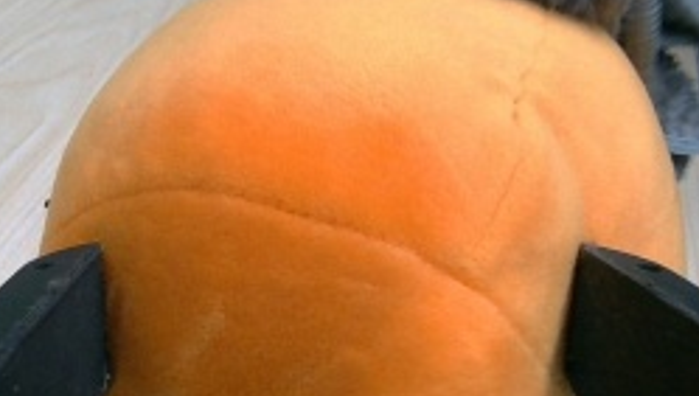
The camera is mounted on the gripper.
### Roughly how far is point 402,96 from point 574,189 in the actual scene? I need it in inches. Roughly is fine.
1 inch.

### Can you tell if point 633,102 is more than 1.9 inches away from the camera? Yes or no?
Yes.

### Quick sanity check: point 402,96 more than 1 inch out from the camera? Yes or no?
Yes.

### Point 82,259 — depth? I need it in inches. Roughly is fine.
3 inches.

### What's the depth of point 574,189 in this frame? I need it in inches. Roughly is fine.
4 inches.

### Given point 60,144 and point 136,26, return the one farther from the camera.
Point 136,26.

